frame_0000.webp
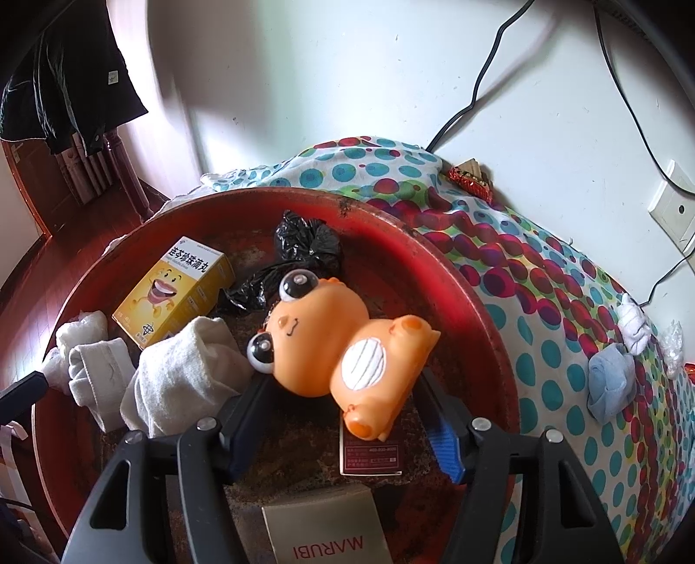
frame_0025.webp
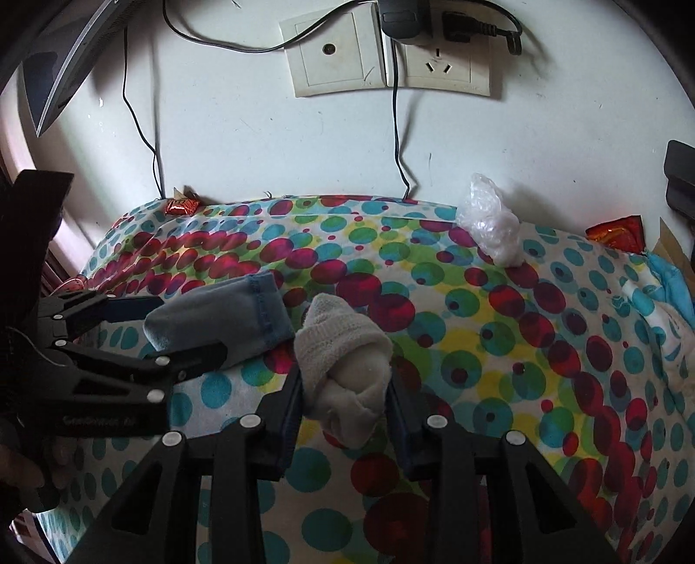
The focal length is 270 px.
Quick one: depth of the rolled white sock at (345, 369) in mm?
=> 104 millimetres
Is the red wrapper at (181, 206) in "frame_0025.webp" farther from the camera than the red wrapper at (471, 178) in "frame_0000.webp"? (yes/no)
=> Yes
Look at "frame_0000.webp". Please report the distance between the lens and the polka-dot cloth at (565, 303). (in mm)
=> 196 millimetres
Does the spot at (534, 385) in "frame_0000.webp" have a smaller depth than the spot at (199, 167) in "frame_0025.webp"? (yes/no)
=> Yes
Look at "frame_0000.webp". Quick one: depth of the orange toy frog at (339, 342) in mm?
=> 97 millimetres
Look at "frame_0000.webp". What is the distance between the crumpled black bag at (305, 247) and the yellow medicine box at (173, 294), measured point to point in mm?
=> 92 millimetres
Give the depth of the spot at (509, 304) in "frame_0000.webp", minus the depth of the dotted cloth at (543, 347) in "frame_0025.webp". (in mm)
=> 52 millimetres
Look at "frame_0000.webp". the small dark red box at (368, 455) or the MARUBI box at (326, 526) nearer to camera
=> The MARUBI box
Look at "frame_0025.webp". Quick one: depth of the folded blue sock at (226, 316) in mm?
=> 156 millimetres
